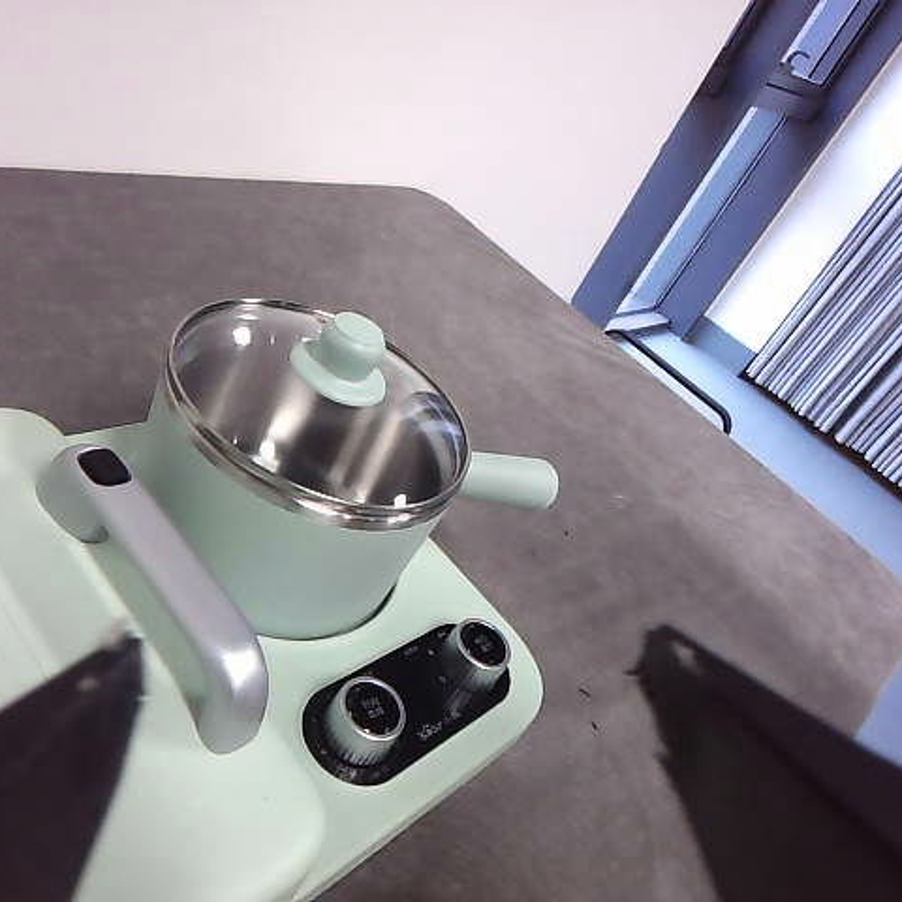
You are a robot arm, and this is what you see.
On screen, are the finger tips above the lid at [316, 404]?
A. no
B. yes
A
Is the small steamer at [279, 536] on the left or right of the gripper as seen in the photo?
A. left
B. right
A
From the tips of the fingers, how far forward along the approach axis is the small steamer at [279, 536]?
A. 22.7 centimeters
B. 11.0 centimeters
A
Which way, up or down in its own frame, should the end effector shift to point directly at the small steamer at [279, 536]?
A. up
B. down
B
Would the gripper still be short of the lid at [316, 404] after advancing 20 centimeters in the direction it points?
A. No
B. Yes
B
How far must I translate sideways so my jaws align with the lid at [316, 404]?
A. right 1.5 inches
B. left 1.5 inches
B
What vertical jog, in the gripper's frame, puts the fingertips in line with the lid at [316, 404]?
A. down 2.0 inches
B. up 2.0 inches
A
